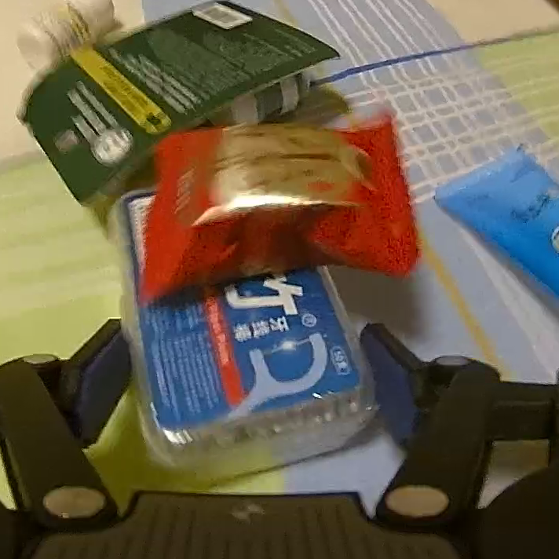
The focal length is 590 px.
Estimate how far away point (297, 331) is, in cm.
13.2
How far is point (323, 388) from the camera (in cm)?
12.3
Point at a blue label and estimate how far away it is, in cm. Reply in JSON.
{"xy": [248, 345], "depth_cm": 13.1}
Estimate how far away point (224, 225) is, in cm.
13.0
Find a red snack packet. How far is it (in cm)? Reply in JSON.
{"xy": [248, 200], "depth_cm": 13.0}
